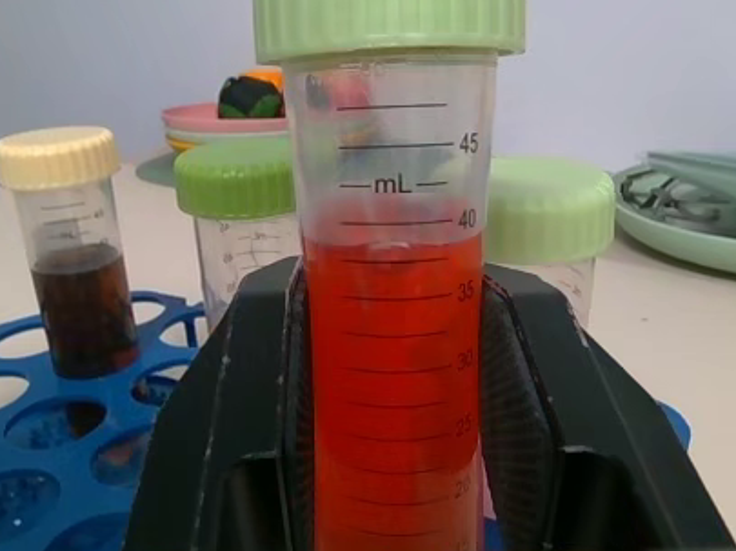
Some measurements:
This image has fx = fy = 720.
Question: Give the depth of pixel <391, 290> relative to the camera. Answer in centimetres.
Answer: Estimated at 8.8 centimetres.

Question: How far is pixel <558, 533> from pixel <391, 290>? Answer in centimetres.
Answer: About 3.3 centimetres.

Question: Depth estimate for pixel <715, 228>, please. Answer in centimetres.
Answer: 42.0 centimetres or so.

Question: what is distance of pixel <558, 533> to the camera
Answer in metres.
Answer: Somewhere near 0.068 metres.

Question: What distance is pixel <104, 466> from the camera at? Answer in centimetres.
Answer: The camera is 18.0 centimetres from pixel <104, 466>.

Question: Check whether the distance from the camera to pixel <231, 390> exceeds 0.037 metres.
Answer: Yes.

